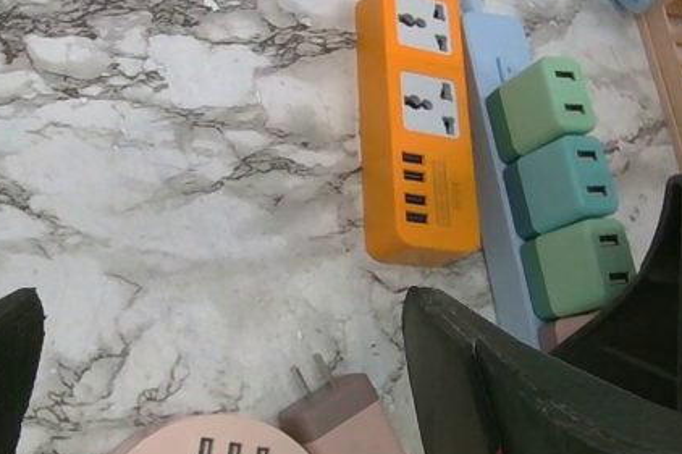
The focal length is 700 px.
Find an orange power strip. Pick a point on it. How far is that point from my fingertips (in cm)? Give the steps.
Where the fingertips would meet: at (222, 302), depth ~ 14.9 cm
Orange power strip: at (414, 92), depth ~ 36.3 cm
Forward = object depth - fingertip depth = 36.3 - 14.9 = 21.4 cm
Right of the fingertips ~ 8.9 cm
Down from the fingertips ~ -8.2 cm
Straight-line distance = sqrt(forward**2 + right**2 + down**2) = sqrt(21.4**2 + 8.9**2 + (-8.2)**2) = 24.6 cm
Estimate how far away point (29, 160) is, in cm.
31.4
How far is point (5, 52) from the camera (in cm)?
32.5
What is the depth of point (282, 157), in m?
0.360
